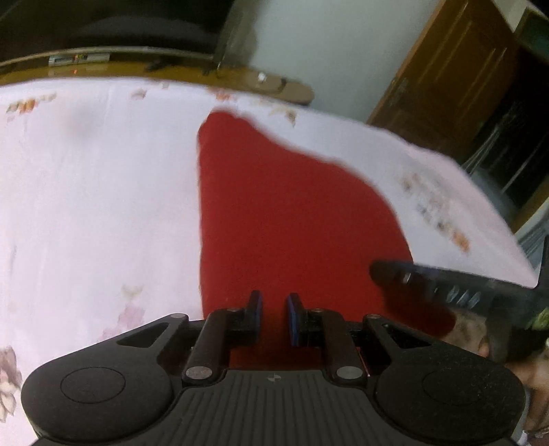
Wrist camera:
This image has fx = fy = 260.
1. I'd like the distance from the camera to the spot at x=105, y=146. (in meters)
About 0.254 m.
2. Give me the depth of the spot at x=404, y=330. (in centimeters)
8.2 cm or so.
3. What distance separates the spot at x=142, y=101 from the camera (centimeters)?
The depth is 35.5 cm.
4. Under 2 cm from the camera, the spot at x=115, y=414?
No
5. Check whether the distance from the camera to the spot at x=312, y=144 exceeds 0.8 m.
No
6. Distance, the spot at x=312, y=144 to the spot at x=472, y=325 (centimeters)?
Around 42.3 cm, point to point.
